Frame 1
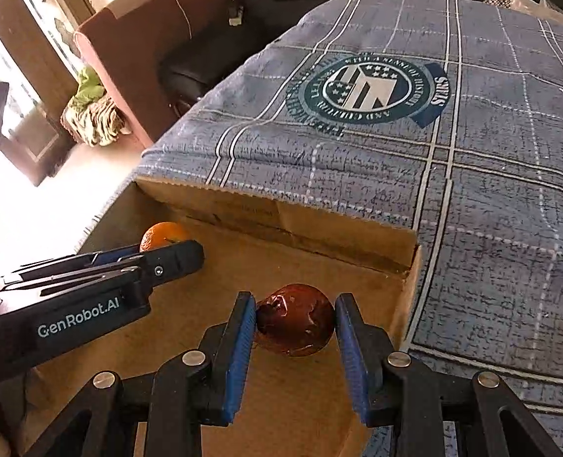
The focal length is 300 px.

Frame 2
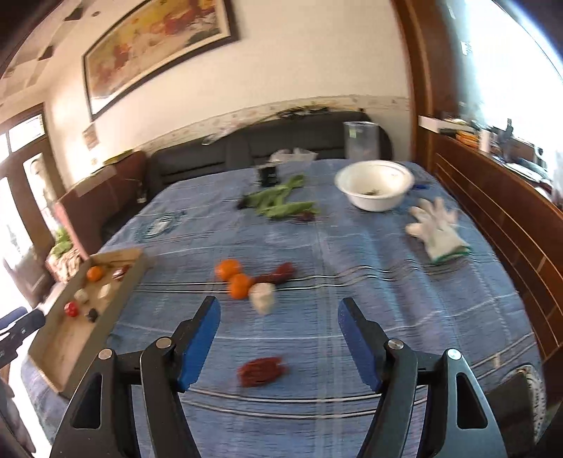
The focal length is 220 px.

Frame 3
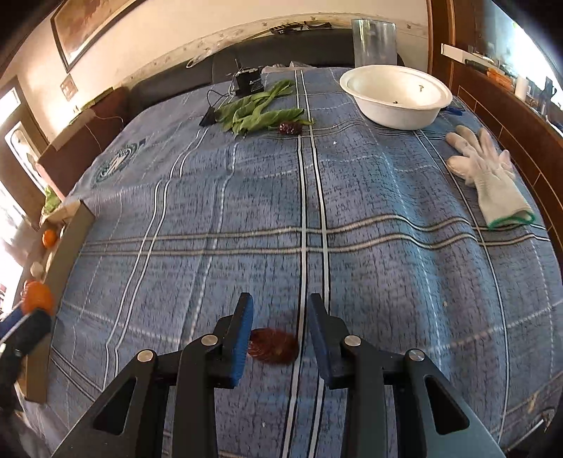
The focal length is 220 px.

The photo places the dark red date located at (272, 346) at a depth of 10.7 cm.
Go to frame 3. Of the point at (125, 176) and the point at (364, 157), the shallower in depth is the point at (364, 157).
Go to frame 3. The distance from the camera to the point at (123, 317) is 14.2 cm.
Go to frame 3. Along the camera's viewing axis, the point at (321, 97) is 29.1 cm out.
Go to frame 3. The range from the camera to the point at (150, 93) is 104.1 cm.
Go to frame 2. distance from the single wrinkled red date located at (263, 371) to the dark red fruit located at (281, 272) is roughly 13.5 cm
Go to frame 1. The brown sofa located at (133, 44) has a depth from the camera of 103.2 cm.
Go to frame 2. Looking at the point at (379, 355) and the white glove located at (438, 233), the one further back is the white glove located at (438, 233).
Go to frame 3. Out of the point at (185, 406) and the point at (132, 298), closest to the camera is the point at (185, 406).
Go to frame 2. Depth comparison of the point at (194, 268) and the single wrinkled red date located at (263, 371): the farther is the point at (194, 268).
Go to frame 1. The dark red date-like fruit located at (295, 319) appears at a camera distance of 11.3 cm.
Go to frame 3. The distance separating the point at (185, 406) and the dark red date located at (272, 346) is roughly 6.7 cm.
